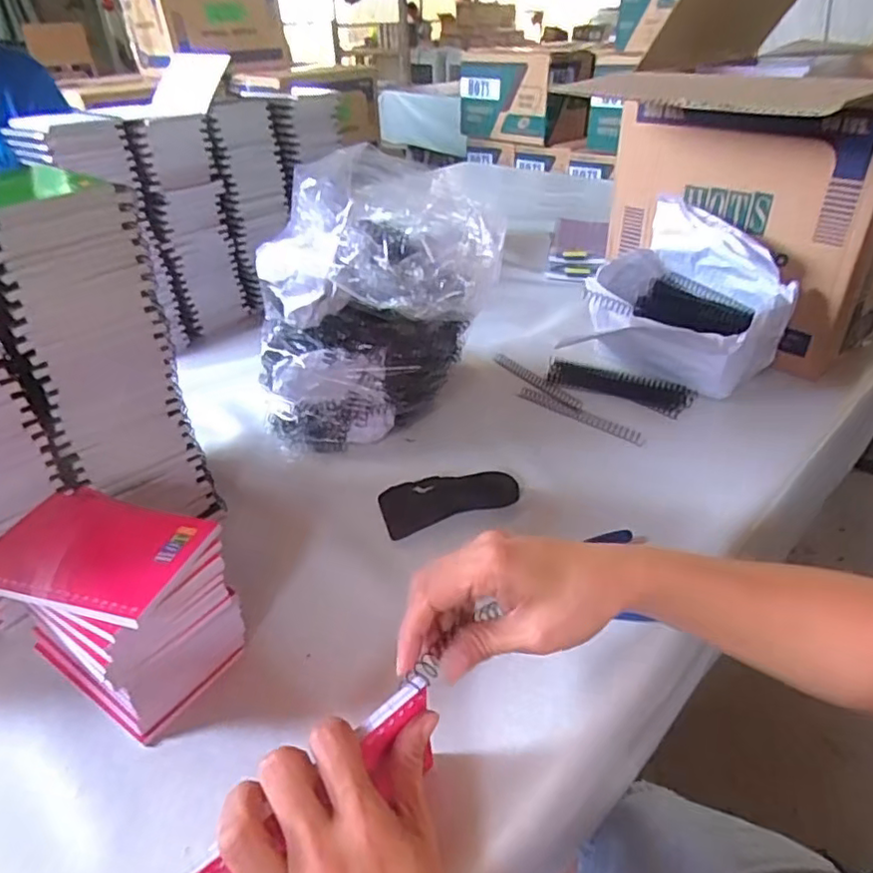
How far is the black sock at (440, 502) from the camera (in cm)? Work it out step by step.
Edge pixels: (383, 519), (514, 478)
Physical size ≈ 12.3 cm
Size in the image = √((514 − 383)² + (519 − 478)²) = 137 px
Focal length ≈ 610 px
Depth = focal length × physical size ÷ size in the image = 610 × 12.3 ÷ 137 = 54.8 cm
